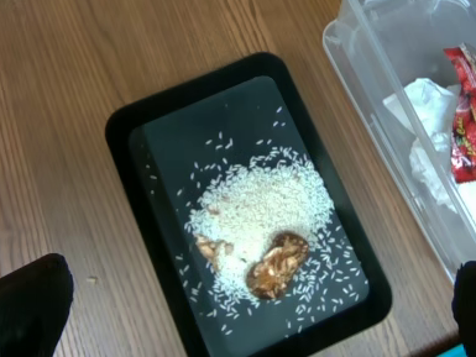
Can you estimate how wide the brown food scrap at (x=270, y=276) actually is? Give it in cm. about 3.4 centimeters
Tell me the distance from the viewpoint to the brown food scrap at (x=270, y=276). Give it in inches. about 15.0 inches
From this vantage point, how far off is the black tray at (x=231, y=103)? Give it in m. about 0.423 meters
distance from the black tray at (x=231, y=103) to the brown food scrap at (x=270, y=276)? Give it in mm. about 177 millimeters
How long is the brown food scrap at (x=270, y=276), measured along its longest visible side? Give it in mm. about 69 millimeters
